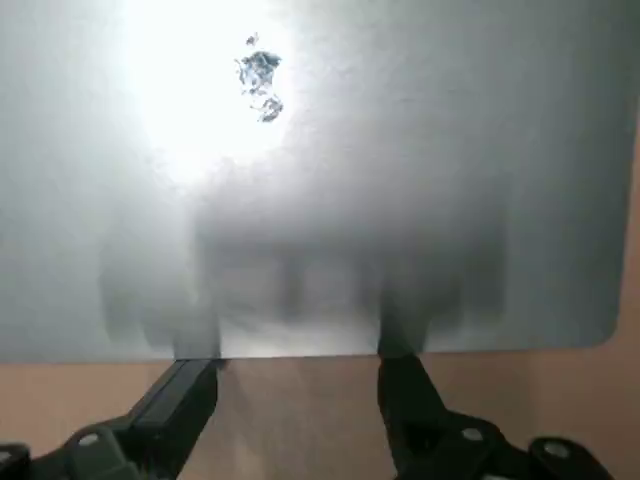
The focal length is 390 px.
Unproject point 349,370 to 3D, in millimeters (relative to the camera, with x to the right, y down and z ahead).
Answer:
(11, 53, 161)

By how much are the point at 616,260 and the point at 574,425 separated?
0.237 feet

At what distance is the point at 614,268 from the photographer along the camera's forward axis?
5.83 inches

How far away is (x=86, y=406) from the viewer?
0.545ft

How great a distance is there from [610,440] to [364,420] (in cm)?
10.5

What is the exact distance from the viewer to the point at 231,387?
0.536 feet

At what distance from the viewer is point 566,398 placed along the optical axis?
0.525 feet

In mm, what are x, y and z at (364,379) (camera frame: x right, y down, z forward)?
(17, 56, 161)

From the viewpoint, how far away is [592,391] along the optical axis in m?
0.16

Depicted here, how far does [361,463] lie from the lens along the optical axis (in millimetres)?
167

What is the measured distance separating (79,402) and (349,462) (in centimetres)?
12.0

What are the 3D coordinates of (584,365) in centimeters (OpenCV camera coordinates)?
(10.7, 5.0, 15.7)

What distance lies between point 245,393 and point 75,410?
75 millimetres

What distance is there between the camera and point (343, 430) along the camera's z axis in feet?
0.54

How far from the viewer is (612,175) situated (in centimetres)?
14.1

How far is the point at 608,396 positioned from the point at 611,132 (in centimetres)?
10.7

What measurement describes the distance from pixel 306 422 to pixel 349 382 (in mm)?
26

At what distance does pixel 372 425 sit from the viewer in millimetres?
165
